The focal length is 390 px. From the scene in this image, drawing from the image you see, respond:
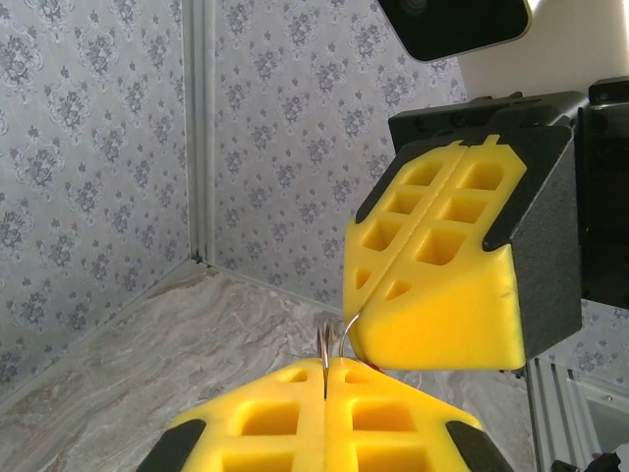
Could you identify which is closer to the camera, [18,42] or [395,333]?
[395,333]

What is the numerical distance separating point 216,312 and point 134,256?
0.186 meters

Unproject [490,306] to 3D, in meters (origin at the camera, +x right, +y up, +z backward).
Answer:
(0.039, -0.016, -0.086)

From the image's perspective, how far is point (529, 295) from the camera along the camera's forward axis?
0.298 feet

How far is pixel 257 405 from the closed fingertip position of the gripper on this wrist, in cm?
2.5

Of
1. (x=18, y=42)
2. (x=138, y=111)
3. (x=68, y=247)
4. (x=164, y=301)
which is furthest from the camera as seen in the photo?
(x=164, y=301)

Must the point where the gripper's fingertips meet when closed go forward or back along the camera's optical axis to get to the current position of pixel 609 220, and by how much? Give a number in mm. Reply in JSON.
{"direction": "forward", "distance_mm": 21}

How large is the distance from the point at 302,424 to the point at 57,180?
59.3 centimetres

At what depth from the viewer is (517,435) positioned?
0.590 metres

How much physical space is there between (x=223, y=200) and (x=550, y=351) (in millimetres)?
720

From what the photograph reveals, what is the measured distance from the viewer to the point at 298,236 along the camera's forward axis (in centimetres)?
81.5

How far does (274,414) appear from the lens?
72mm

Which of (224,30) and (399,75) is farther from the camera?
(224,30)

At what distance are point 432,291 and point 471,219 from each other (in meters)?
0.024

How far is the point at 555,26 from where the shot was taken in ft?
0.367

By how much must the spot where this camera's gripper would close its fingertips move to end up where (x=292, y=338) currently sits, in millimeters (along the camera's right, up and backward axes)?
(-50, -150, -605)

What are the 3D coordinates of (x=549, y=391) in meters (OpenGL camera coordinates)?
(0.405, -0.272, -0.670)

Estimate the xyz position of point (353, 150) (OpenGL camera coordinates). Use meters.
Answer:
(0.061, 0.153, -0.691)

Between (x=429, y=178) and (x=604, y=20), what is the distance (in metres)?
0.063

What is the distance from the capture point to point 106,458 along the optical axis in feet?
1.577

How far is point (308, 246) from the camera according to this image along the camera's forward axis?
0.818m

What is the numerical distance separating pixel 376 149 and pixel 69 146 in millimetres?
471

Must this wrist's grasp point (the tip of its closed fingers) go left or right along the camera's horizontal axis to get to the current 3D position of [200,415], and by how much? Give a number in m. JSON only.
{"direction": "left", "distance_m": 0.022}

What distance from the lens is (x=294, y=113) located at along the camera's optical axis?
0.698 metres

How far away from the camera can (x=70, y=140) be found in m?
0.525

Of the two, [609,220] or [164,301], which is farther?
[164,301]

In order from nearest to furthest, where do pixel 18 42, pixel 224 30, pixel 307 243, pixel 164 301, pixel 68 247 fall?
pixel 18 42 < pixel 68 247 < pixel 224 30 < pixel 164 301 < pixel 307 243
